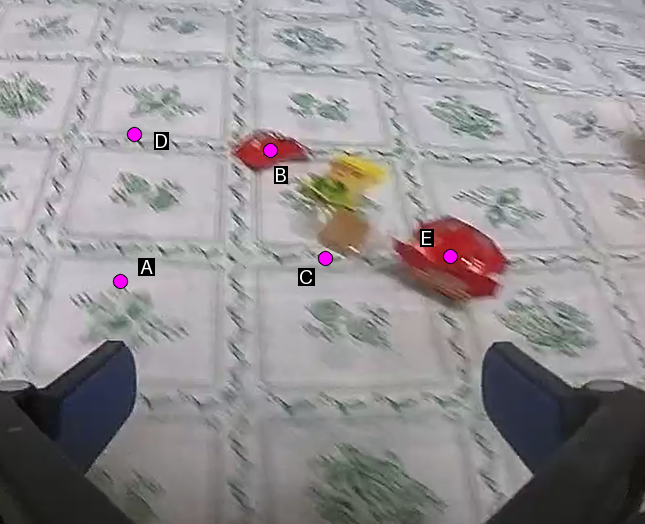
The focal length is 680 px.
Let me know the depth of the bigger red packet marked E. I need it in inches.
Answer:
It's roughly 12.0 in from the lens.
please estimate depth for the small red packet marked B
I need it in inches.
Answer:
14.8 in.
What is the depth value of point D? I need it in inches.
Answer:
I'd estimate 15.2 in.
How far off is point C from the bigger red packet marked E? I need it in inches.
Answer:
Close to 2.6 in.
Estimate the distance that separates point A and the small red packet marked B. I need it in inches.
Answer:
~4.7 in
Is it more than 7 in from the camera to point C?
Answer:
Yes.
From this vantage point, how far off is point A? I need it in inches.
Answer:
That's 12.2 in.
